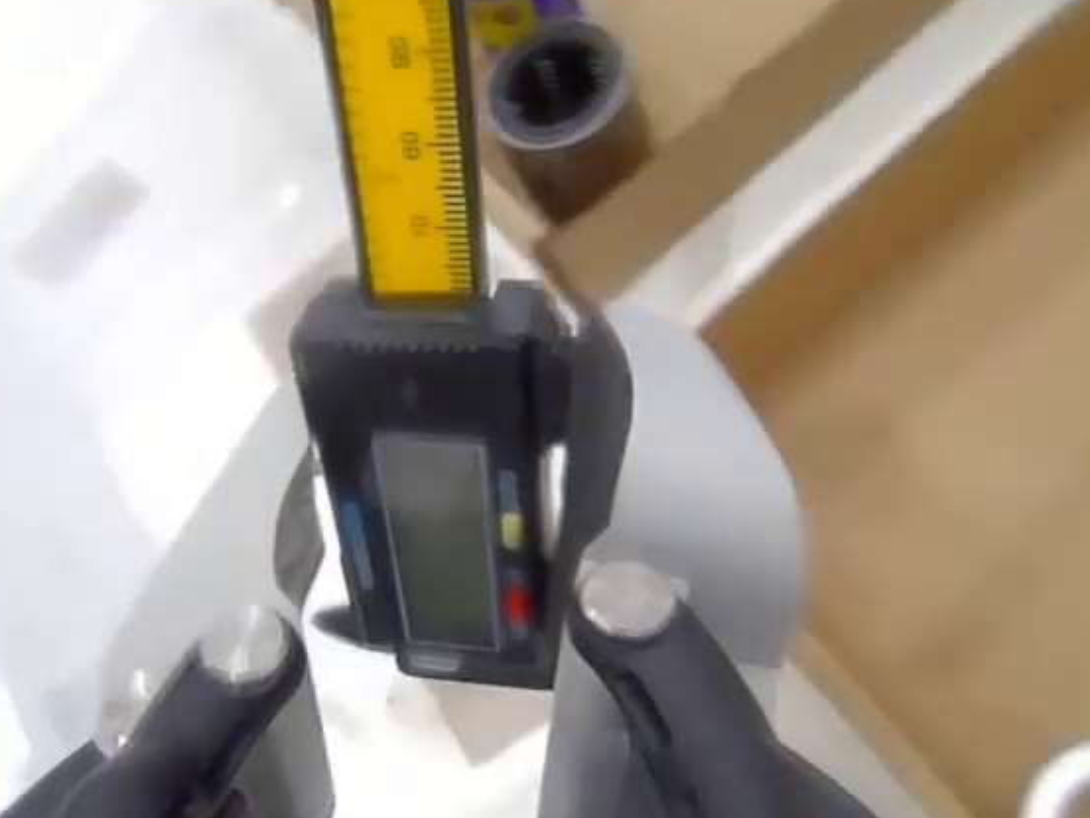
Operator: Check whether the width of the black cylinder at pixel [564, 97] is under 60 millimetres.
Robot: yes
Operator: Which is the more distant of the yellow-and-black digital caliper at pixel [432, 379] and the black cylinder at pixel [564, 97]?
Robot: black cylinder
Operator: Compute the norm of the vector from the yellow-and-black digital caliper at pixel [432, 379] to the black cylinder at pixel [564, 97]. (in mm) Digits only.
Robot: 236
